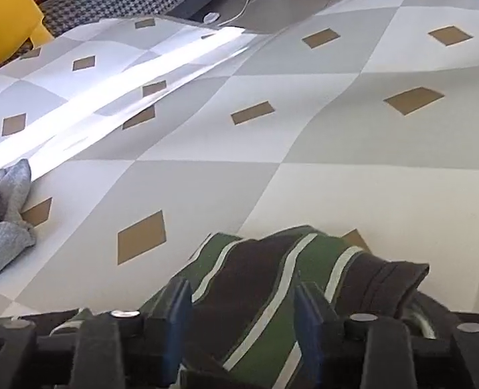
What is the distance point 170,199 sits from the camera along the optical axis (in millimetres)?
420

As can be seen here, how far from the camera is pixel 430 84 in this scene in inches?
16.89

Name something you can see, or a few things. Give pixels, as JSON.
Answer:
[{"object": "striped shirt", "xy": [270, 285]}]

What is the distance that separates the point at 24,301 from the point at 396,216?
0.300 meters

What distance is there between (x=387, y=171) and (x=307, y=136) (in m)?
0.091

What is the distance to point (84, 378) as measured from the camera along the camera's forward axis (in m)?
0.070

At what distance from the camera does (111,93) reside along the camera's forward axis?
0.838 m

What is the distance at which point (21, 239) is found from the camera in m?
0.421

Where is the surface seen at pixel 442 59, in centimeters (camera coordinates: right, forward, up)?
(21.5, 48.4, 14.1)

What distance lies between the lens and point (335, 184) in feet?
1.164

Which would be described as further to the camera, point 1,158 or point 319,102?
point 1,158

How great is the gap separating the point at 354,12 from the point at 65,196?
1.488ft

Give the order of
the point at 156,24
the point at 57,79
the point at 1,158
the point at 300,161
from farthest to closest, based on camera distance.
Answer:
the point at 156,24
the point at 57,79
the point at 1,158
the point at 300,161

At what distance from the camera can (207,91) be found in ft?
1.983

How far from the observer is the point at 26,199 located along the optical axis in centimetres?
53.4

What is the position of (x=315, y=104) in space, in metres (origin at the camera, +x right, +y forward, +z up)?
(0.074, 0.477, 0.088)

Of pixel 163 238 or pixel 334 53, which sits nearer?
pixel 163 238

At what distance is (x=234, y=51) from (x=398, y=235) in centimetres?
66.8
